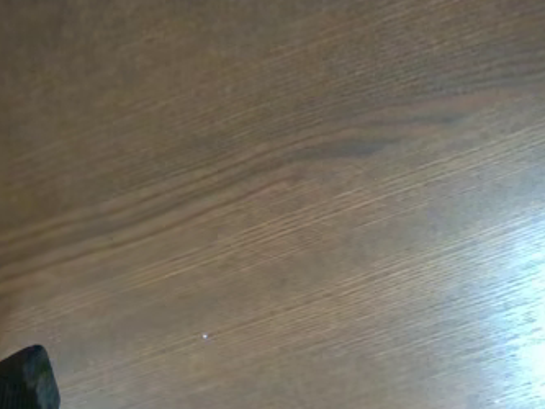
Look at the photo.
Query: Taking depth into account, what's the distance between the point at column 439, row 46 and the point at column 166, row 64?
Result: 15.3 centimetres.
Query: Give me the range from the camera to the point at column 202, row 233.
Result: 32.0 centimetres.
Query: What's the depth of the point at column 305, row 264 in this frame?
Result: 32.0 centimetres.
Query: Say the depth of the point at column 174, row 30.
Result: 29.5 centimetres.
